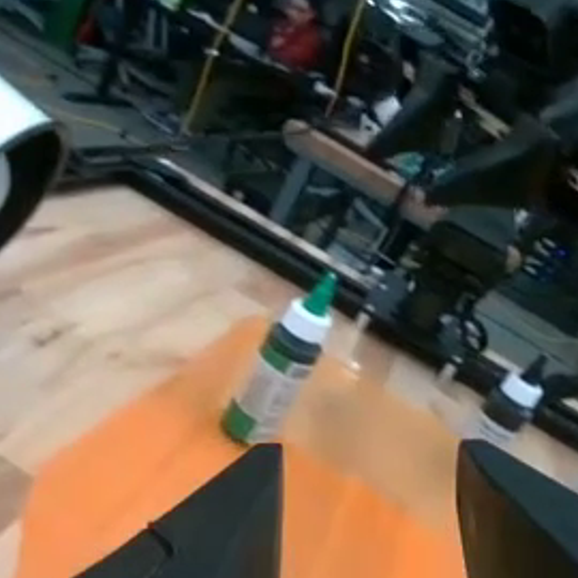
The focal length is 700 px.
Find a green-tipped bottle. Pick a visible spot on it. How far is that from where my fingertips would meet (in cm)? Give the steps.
Where the fingertips would meet: pixel (377, 476), depth ≈ 11.0 cm
Green-tipped bottle: pixel (292, 350), depth ≈ 42.4 cm
Ahead = object depth - fingertip depth = 42.4 - 11.0 = 31.4 cm
Right of the fingertips ≈ -2.3 cm
Down from the fingertips ≈ -2.2 cm
Distance = sqrt(ahead^2 + right^2 + down^2) = sqrt(31.4^2 + (-2.3)^2 + (-2.2)^2) = 31.6 cm
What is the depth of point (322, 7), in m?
3.94
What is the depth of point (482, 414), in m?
0.55
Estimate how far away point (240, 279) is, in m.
0.72
